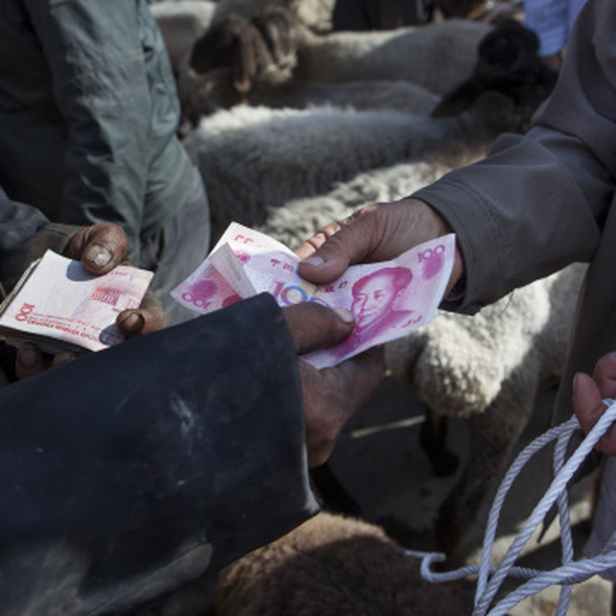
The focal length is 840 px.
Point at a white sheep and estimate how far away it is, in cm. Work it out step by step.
Location: (361, 136)
Endpoints: (206, 181), (553, 74)
Size in the image = sqrt((553 - 206)^2 + (181 - 74)^2) = 363 px
True size ≈ 70.0 cm
Depth = focal length * true size / size in the image = 840 * 70.0 / 363 = 162.0 cm
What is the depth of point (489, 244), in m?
0.822
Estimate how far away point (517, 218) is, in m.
0.825
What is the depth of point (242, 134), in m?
1.666
